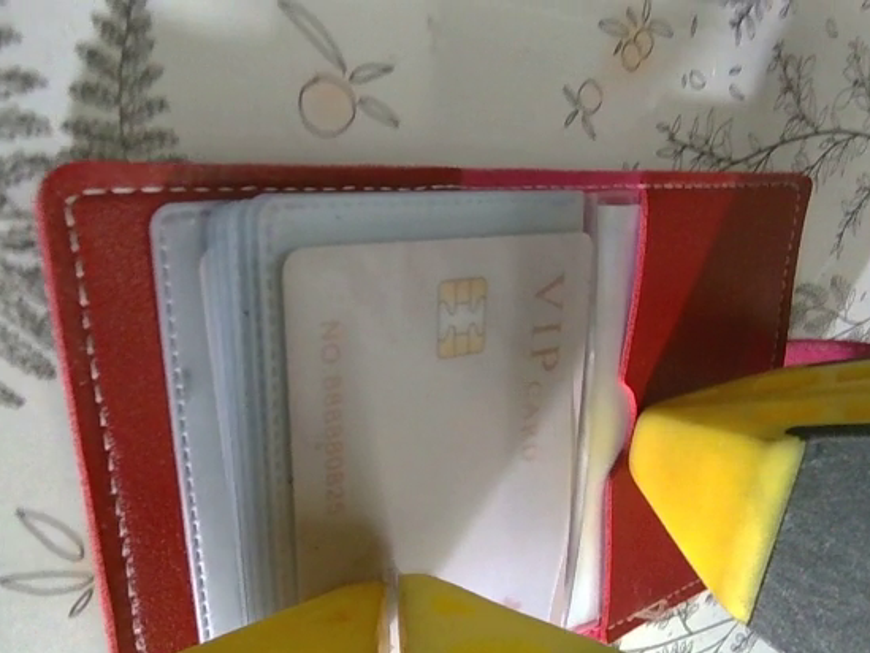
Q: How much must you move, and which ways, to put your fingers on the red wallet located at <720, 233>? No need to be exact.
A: 0.07 m to the right, 0.04 m up, 0.06 m forward
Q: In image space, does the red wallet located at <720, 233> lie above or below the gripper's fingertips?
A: above
